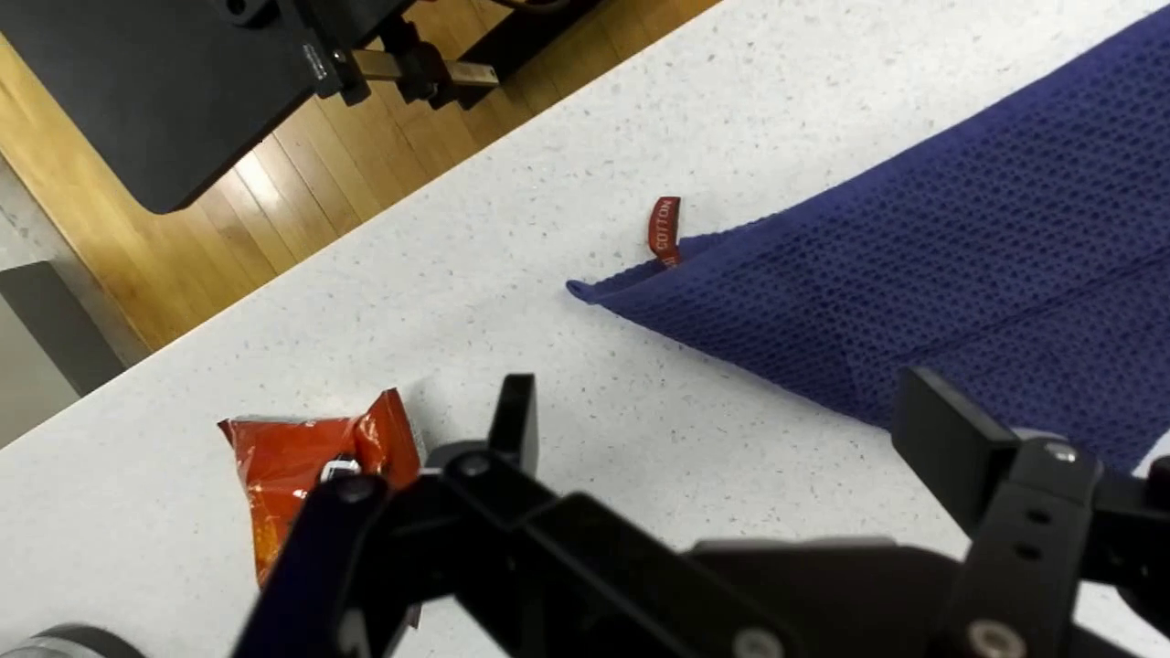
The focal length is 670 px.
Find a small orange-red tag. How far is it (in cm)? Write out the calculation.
Location: (664, 216)
Edge pixels: (664, 196), (664, 263)
Size in pixels = 263 − 196 = 67 px
Actual size ≈ 3.0 cm
Distance = focal length × actual size ÷ size in pixels = 670 × 3.0 ÷ 67 = 30.0 cm
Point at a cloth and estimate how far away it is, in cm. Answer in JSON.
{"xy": [973, 266], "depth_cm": 28.5}
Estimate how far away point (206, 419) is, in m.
0.407
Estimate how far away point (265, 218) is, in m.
1.368
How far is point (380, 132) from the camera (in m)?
1.256
